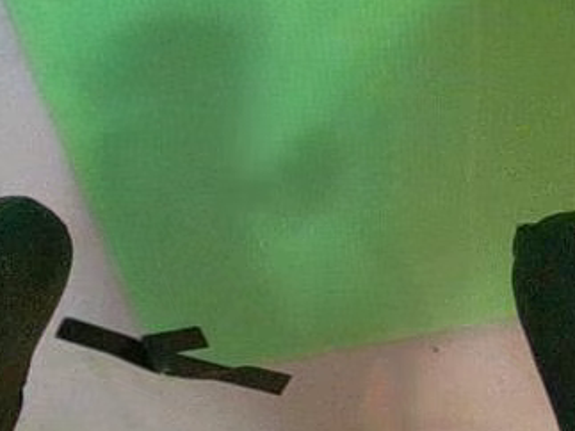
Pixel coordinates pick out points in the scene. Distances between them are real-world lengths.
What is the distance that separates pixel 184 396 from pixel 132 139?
15.5 cm

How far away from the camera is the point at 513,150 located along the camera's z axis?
0.994 feet

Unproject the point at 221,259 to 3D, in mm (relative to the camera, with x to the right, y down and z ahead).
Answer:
(-29, 19, 321)

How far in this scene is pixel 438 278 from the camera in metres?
0.34

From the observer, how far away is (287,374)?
1.228 feet

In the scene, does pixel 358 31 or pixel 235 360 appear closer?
pixel 358 31

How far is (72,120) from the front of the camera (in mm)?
272

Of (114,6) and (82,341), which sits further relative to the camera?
(82,341)

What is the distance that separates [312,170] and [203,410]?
0.16 metres

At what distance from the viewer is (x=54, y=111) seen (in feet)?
0.88

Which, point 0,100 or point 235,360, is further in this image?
point 235,360

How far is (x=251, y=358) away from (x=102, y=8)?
0.624ft

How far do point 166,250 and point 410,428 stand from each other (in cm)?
18.6

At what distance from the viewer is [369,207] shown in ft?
1.02

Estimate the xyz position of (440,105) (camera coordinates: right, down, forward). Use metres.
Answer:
(0.058, -0.043, 0.285)

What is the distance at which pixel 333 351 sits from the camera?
1.206 feet

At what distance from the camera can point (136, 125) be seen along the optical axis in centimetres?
27.6

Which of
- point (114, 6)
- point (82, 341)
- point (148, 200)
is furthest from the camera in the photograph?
point (82, 341)

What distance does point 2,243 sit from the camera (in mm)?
82

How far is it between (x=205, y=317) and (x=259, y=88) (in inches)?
4.78

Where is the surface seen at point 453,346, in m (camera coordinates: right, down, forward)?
(0.082, 0.065, 0.377)

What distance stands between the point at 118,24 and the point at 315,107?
0.08m

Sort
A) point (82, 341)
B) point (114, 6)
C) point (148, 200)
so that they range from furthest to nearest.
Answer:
point (82, 341) > point (148, 200) > point (114, 6)
